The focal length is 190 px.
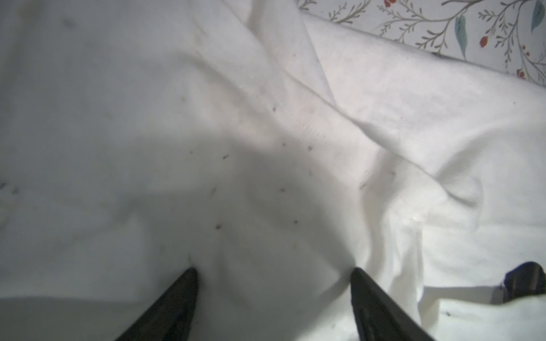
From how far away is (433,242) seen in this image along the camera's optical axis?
122 millimetres

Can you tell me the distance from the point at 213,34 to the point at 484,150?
0.607 feet

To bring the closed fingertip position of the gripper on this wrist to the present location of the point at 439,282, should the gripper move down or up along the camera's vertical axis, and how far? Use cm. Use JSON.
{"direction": "down", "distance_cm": 1.8}

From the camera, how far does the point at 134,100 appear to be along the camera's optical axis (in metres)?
0.085

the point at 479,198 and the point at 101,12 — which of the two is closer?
the point at 101,12

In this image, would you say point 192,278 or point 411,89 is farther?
point 411,89

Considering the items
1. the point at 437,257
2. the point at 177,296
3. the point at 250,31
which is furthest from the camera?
the point at 437,257

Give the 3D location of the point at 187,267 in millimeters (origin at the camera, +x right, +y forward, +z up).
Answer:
(-44, 98, -47)

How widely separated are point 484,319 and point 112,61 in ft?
0.870

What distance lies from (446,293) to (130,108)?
21.1cm

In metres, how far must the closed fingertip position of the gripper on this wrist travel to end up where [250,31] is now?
0.117

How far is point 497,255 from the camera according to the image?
0.441 ft

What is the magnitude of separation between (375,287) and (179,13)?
0.467 ft

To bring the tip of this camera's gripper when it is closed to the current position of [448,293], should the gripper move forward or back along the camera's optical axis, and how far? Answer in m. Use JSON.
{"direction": "forward", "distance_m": 0.034}

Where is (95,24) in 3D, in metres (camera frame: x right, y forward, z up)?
(-0.077, 0.083, 0.059)

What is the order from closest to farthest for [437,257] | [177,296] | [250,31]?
[177,296], [250,31], [437,257]

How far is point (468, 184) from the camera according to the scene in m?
0.123

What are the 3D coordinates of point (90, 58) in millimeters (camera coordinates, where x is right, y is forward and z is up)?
(-78, 82, 45)

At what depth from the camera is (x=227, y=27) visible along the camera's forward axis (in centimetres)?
9.3

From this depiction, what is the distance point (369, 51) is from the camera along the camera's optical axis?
120 millimetres

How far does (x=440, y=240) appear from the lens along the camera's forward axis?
0.404 feet

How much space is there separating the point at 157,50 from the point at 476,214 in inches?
7.95

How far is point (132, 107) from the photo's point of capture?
3.35 inches

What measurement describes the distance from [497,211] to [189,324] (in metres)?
0.200

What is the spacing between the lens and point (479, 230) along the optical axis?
5.10 inches

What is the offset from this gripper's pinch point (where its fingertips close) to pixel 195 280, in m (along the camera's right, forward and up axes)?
(-0.036, -0.003, 0.002)

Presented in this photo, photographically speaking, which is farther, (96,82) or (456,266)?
(456,266)
